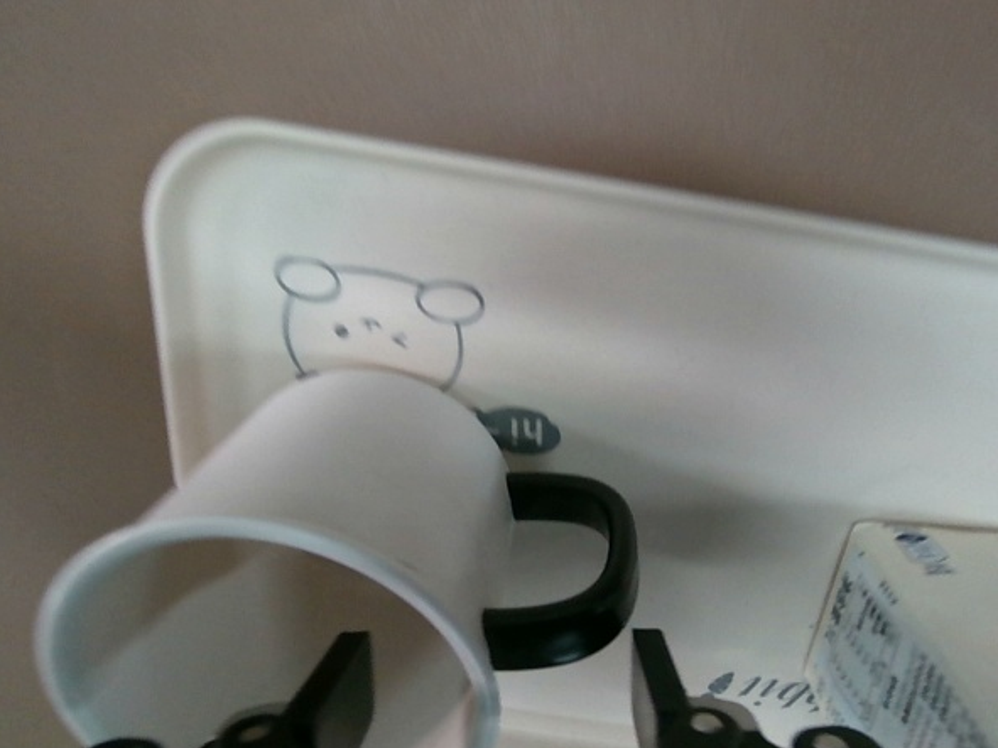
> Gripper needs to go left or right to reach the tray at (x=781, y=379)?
Hmm, right.
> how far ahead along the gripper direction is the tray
3.6 cm forward.
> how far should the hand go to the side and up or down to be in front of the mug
The move is 2.7 cm left and 4.6 cm up.
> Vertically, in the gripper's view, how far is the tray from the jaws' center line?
You need 6.9 cm up.
